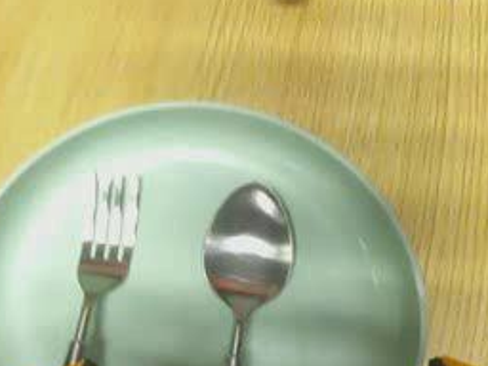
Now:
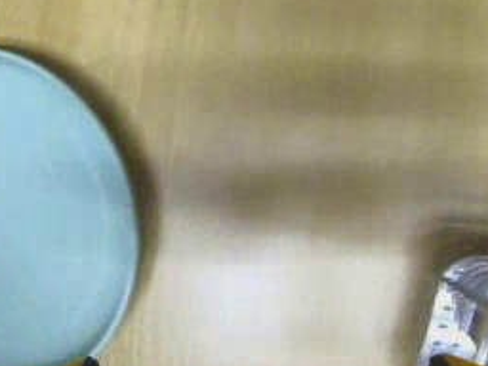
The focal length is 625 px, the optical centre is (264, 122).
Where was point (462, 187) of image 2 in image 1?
out of view
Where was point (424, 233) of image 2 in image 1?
out of view
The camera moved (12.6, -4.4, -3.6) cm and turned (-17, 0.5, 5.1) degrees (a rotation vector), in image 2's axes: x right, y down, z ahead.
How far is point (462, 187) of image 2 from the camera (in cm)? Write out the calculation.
Same point in image 1: out of view, so can't triangulate
Depth by eye ≈ 30.5 cm
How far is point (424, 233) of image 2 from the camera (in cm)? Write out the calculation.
Same point in image 1: out of view, so can't triangulate
Depth by eye ≈ 30.4 cm
